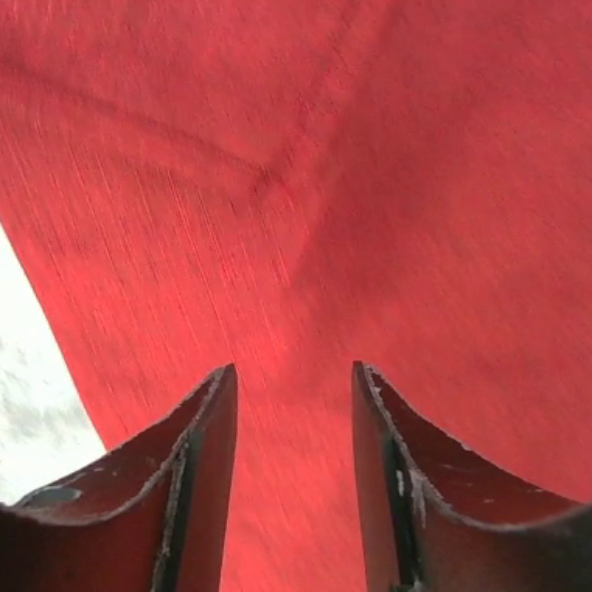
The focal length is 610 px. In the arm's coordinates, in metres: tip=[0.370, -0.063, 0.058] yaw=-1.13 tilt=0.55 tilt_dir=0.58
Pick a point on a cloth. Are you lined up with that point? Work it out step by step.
Cloth: at (479, 163)
Where the gripper would land: (307, 313)
Gap right in the picture: about 0.049 m
Gap up in the picture: about 0.048 m
Picture right, in the arm's axes = (cos(yaw), sin(yaw)) = (cos(-1.13), sin(-1.13)) = (0.427, -0.904)
Picture up, in the arm's axes = (-sin(yaw), cos(yaw)) = (0.904, 0.427)
Move = gap right * picture right + gap up * picture up = 0.049 * (0.427, -0.904) + 0.048 * (0.904, 0.427) = (0.064, -0.024) m
Goal = tip + move = (0.370, -0.063) + (0.064, -0.024) = (0.434, -0.087) m
Length of the move = sqrt(0.064^2 + (-0.024)^2) = 0.068 m
Lined up (within 0.02 m)? 0.068 >= 0.02, so no
